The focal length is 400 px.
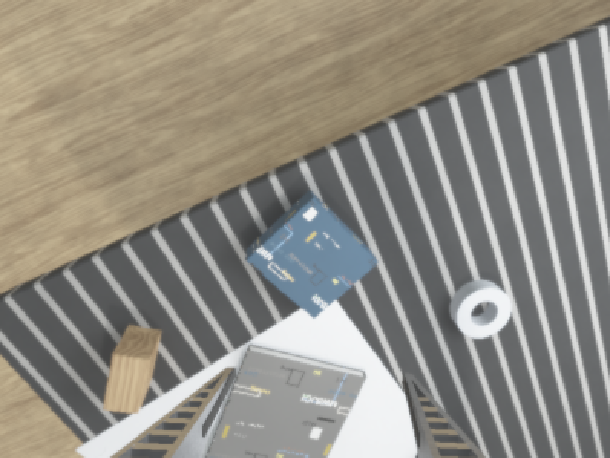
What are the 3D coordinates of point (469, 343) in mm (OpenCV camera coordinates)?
(195, 134, 463)

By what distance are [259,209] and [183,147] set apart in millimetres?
691

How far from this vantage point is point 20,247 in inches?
41.66

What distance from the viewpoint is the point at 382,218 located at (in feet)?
1.307

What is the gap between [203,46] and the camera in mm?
925

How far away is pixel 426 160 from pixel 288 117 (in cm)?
66.8

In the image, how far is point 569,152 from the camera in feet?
1.278

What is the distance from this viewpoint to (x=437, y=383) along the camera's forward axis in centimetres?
48.0

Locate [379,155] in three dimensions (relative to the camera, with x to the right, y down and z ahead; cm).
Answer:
(7.2, -7.0, 37.5)

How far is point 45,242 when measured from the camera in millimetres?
1059

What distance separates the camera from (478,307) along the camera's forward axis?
446 millimetres

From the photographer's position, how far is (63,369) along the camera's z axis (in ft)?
1.406

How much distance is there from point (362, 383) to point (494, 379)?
0.563 ft
